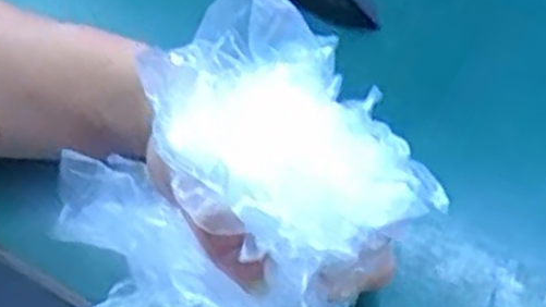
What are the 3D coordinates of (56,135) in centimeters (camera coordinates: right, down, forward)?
(-10.1, -0.8, 39.3)

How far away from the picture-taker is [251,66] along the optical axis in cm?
31.3

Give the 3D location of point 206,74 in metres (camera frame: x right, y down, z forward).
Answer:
(-0.025, -0.029, 0.313)

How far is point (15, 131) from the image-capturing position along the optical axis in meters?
0.398

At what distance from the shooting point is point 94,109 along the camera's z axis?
15.06 inches

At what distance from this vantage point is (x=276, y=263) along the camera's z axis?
11.28 inches

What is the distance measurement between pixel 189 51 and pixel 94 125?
0.095m

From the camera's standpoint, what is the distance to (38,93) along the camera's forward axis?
390mm

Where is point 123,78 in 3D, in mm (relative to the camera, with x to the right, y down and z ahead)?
(-66, -33, 373)

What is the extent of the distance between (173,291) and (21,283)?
227 mm

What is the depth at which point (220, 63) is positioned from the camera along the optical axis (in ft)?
1.028

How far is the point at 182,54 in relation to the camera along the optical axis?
1.008ft

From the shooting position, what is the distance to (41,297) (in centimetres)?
48.7

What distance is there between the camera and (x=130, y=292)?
347 millimetres

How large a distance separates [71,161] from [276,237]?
0.329 feet
